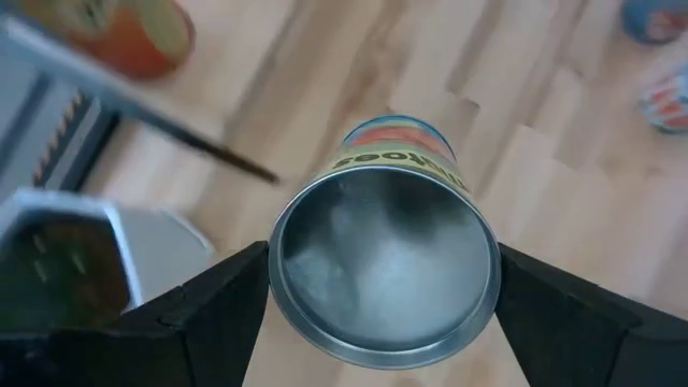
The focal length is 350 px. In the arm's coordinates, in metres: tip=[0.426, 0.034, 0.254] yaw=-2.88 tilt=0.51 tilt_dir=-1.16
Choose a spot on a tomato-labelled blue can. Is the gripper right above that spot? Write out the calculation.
Tomato-labelled blue can: at (384, 268)
Spot straight below the gripper: (378, 256)
Offset right in the picture ≈ 0.002 m
Offset up in the picture ≈ -0.004 m
Picture right, in the arm's axes = (cos(yaw), sin(yaw)) = (cos(-2.88), sin(-2.88)) = (-0.966, -0.259)
Picture up, in the arm's axes = (-sin(yaw), cos(yaw)) = (0.259, -0.966)
Move = offset right · picture right + offset up · picture up = 0.002 · (-0.966, -0.259) + (-0.004) · (0.259, -0.966) = (-0.003, 0.003) m
Goal = tip + move = (0.426, 0.034) + (-0.003, 0.003) = (0.423, 0.037) m
Length of the move = √((-0.003)² + 0.003²) = 0.004 m
Lined up (within 0.02 m)? 0.004 < 0.02, so yes
